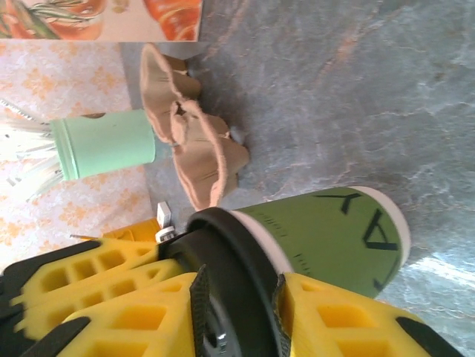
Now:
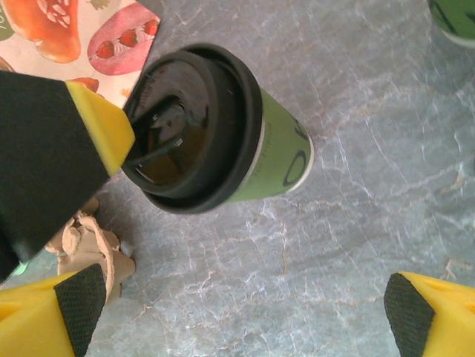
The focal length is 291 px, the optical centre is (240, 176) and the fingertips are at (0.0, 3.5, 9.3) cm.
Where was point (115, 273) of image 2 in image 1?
[227, 164]
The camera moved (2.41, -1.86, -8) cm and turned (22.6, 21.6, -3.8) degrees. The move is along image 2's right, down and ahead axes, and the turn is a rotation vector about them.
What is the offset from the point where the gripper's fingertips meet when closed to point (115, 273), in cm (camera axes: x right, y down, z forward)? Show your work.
Same point in image 1: (227, 164)
Lens distortion: small, but the point shifts too little to triangulate reliably
Estimated depth ≈ 30.6 cm
Right of the camera ≈ -13.3 cm
Down from the camera ≈ 10.3 cm
Offset = (right, down, depth) - fingertips = (-13.3, 10.3, 30.6) - (0.0, 3.5, 9.3) = (-13.3, 6.8, 21.3) cm
Would closing now pinch that exact spot? no
